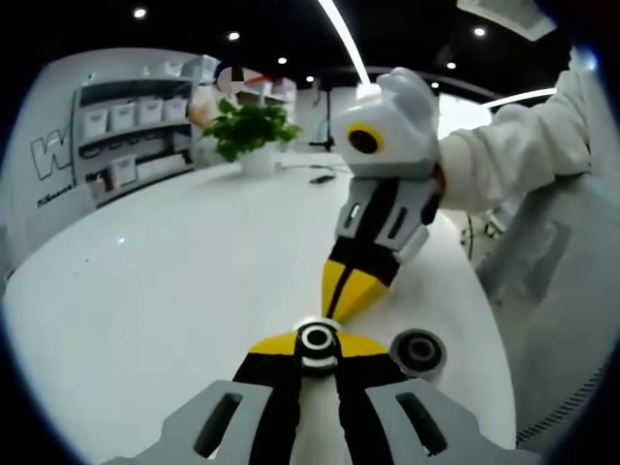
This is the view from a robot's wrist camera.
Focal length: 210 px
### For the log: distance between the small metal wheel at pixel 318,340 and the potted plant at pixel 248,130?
0.685 metres

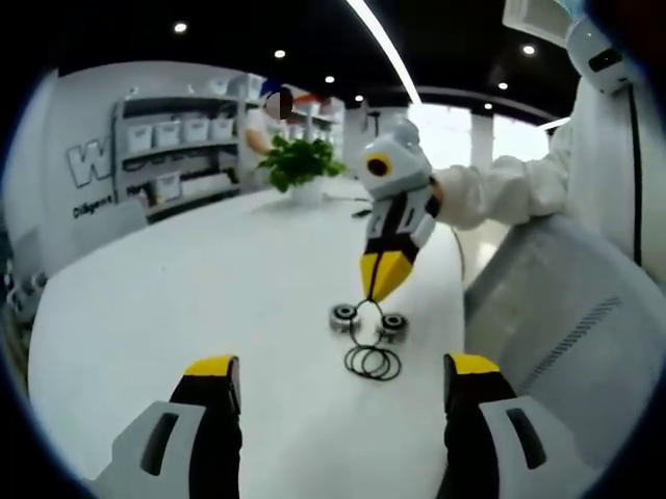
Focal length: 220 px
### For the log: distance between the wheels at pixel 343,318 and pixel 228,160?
3.009 metres

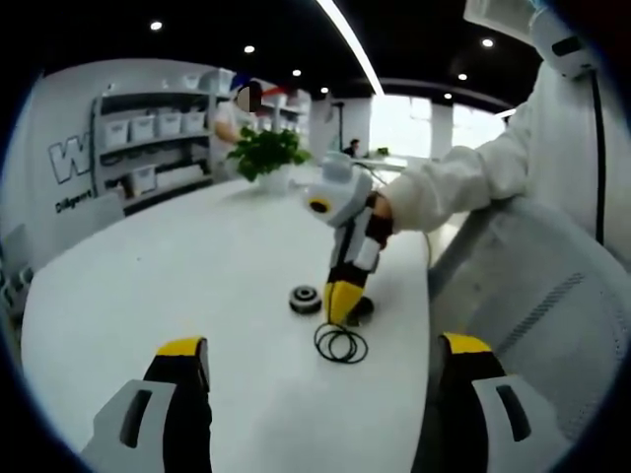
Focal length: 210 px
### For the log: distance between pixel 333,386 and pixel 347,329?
0.080 metres

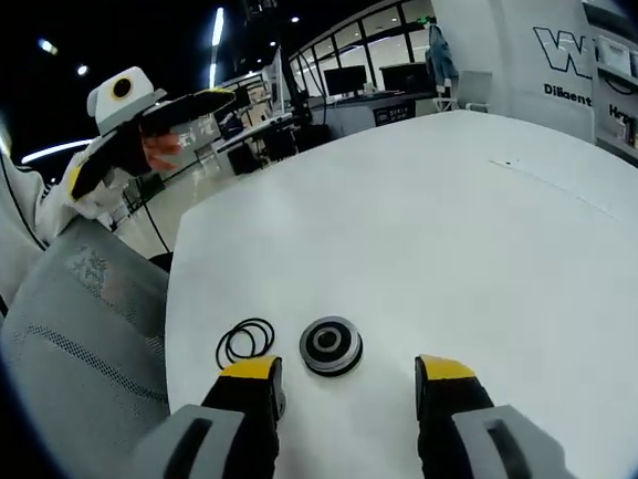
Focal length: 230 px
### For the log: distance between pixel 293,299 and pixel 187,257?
0.237 metres

